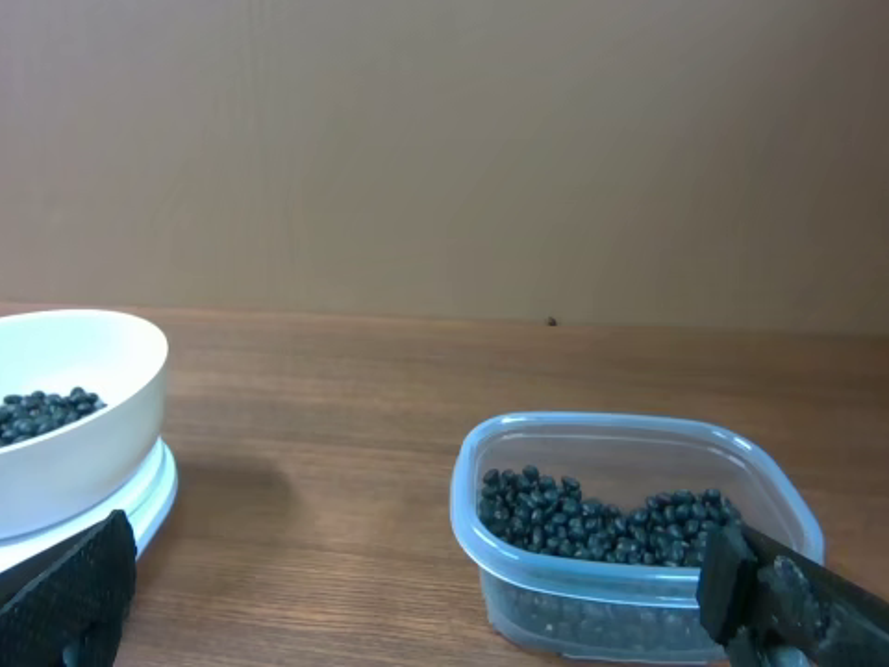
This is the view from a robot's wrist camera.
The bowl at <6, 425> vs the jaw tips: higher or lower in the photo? Higher
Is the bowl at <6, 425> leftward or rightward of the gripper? left
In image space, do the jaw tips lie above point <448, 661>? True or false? True
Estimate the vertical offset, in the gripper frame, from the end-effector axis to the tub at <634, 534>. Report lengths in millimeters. 155 down
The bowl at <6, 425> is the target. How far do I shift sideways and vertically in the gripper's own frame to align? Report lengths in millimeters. 246 to the left, 122 down
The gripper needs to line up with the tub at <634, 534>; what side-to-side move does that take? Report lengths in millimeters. 107 to the right
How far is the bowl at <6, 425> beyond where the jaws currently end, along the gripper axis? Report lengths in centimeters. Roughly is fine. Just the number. 22
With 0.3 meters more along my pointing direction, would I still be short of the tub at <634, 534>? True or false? False
